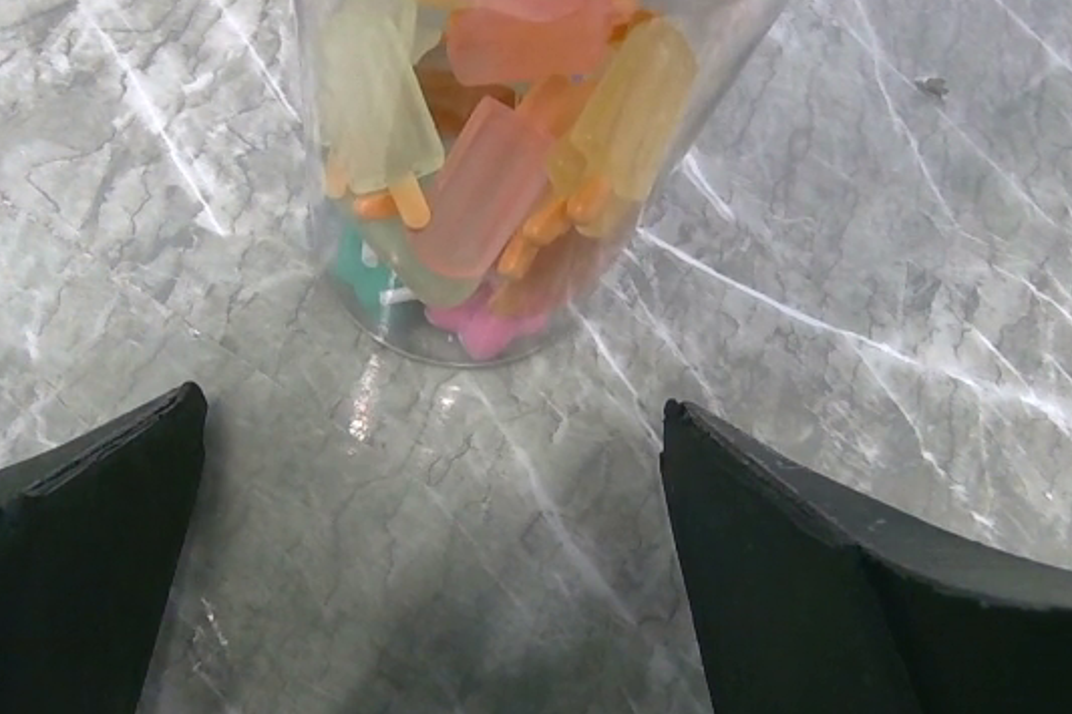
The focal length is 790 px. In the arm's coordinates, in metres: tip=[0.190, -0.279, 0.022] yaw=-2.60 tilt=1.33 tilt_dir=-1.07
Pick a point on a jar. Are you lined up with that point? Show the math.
Jar: pixel (536, 49)
Spot straight below the gripper: (426, 433)
Error right in the image ≈ 0.003 m
Error up in the image ≈ 0.016 m
Image right, in the arm's axes = (cos(yaw), sin(yaw)) = (cos(-2.60), sin(-2.60)) = (-0.857, -0.516)
Image up, in the arm's axes = (-sin(yaw), cos(yaw)) = (0.516, -0.857)
Move = error right × image right + error up × image up = 0.003 × (-0.857, -0.516) + 0.016 × (0.516, -0.857) = (0.006, -0.015) m
New position = tip + move = (0.190, -0.279) + (0.006, -0.015) = (0.196, -0.294) m
Distance to move = √(0.006² + (-0.015)²) = 0.016 m
Lined up (within 0.02 m)? 0.016 < 0.02, so yes
